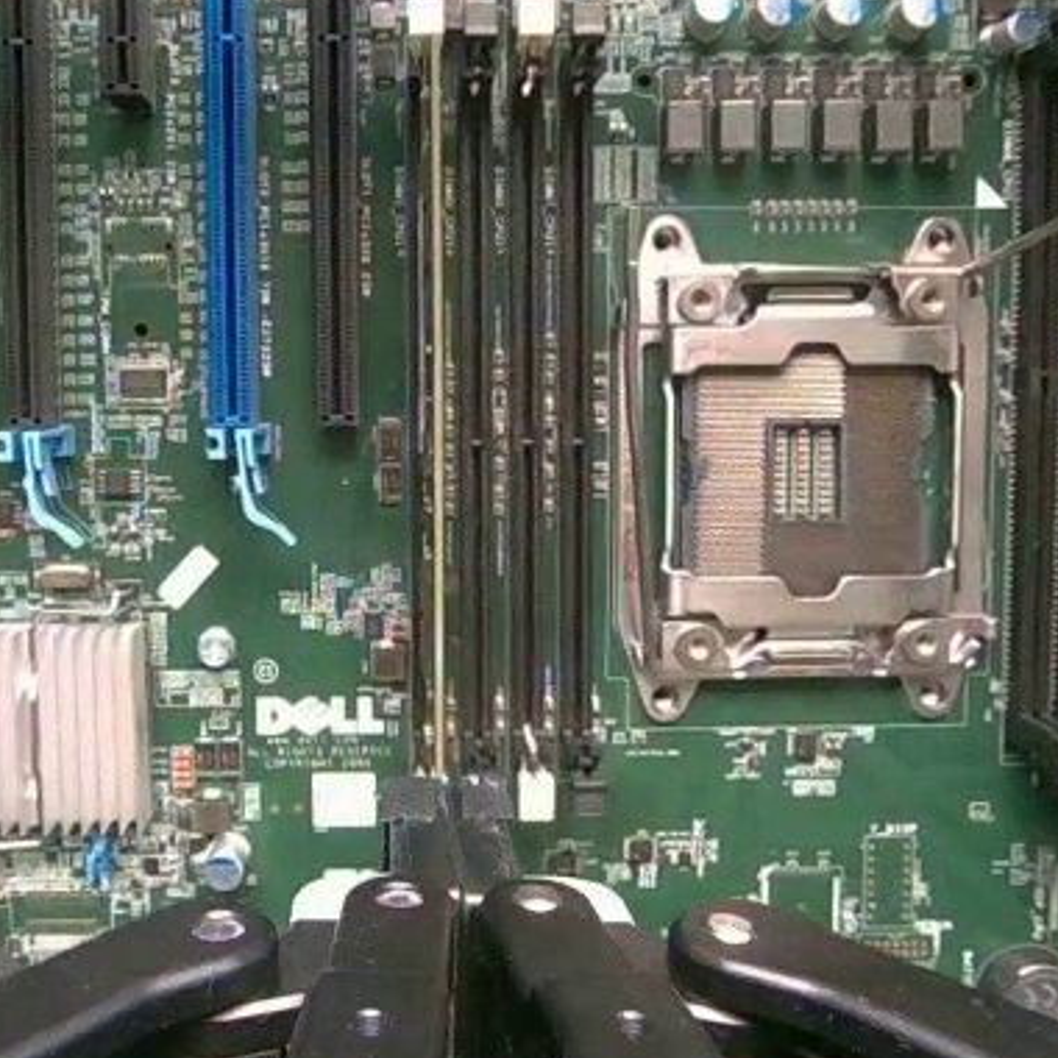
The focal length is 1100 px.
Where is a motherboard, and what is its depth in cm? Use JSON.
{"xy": [611, 541], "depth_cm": 22.5}
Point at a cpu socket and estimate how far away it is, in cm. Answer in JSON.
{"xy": [803, 410], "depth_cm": 22.3}
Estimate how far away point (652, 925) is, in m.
0.231
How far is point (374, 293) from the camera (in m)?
0.224
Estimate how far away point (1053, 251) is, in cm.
21.9
